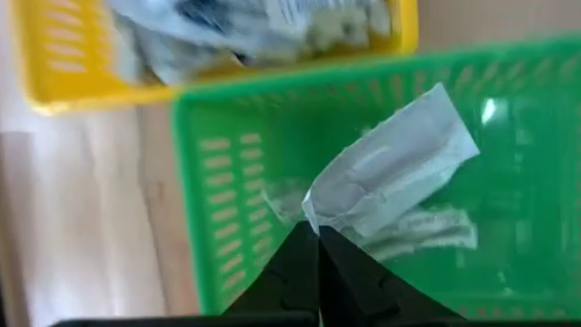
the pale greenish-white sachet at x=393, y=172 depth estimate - 10.2 centimeters.
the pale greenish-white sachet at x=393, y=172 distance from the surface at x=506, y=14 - 9.8 centimeters.
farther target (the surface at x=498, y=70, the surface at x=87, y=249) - The surface at x=87, y=249.
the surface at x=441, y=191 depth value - 16.3 centimeters.
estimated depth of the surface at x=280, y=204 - 17.8 centimeters.
